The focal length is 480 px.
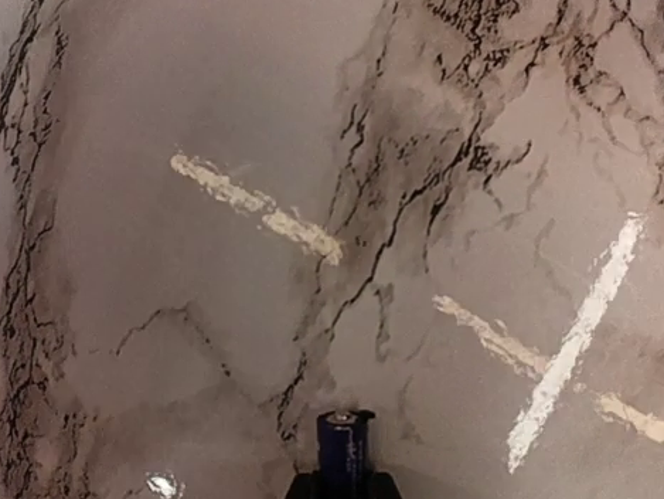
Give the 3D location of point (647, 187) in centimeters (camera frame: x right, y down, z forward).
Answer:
(7.0, -1.4, 8.9)

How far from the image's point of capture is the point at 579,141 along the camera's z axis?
3.60 inches

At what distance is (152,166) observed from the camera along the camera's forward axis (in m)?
0.10

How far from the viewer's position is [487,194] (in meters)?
0.09

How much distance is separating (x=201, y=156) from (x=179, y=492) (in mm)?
79

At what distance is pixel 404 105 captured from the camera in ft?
0.31

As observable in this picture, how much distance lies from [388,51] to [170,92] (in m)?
0.05

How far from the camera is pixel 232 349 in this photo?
9.9 centimetres

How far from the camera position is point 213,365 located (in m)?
0.10

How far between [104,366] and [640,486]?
0.13m

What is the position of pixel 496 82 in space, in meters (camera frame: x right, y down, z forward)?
(0.035, -0.035, 0.093)

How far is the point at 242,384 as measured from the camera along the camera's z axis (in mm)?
99

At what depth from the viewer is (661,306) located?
0.291ft

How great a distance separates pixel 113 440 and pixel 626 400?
0.395ft

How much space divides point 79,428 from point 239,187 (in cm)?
7.3

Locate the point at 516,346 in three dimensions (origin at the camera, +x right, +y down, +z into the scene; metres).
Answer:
(0.038, 0.020, 0.093)

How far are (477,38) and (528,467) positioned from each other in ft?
0.31

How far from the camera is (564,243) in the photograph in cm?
9.2
